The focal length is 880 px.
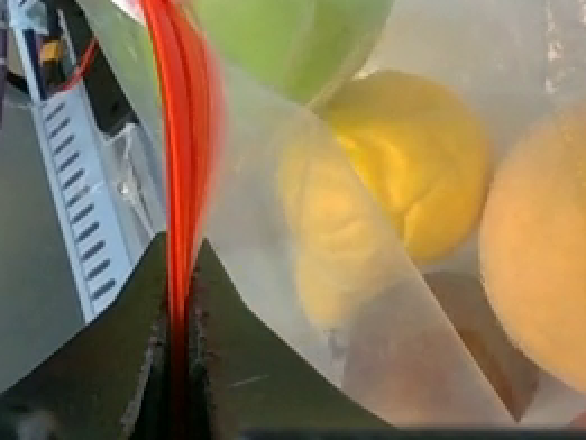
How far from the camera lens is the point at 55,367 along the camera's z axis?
4.12 inches

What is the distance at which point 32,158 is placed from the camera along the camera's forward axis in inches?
18.96

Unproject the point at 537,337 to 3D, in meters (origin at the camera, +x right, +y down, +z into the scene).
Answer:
(0.066, 0.032, 0.252)

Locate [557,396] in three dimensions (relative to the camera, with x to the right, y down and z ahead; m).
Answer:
(0.080, 0.054, 0.283)

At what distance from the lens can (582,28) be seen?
0.317 metres

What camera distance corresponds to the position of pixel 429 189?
0.276 metres

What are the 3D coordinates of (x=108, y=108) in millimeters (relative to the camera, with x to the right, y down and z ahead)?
(-93, -56, 434)

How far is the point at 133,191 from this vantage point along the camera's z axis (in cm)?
41.8

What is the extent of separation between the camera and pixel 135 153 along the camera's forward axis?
424mm

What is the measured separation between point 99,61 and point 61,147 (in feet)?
0.167

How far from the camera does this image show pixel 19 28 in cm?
49.0

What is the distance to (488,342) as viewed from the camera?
292 mm

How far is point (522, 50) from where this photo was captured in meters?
0.327
